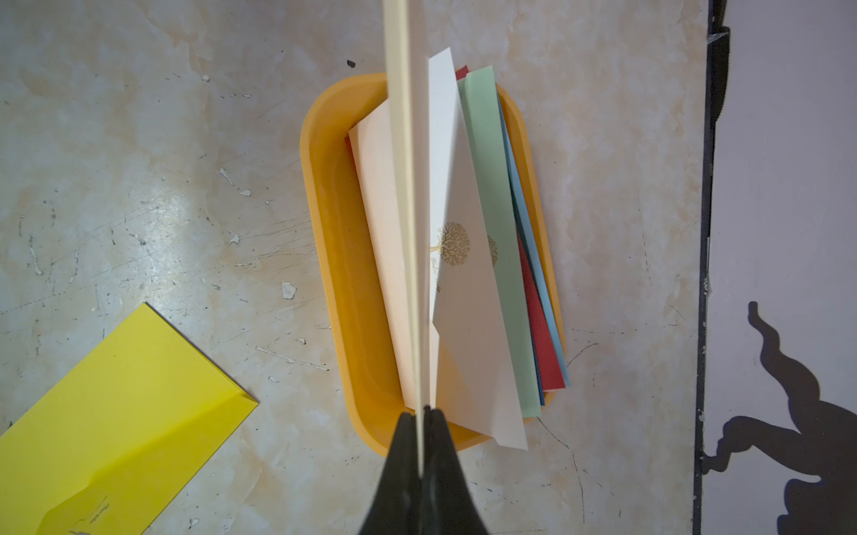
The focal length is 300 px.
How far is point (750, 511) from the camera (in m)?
0.326
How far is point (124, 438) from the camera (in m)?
0.216
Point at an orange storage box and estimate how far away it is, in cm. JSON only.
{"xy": [355, 95], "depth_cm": 21.0}
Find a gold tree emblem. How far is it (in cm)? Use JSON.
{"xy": [453, 240], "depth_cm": 18.6}
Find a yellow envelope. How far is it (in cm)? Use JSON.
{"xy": [117, 437], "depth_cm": 21.5}
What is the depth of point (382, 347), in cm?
25.6
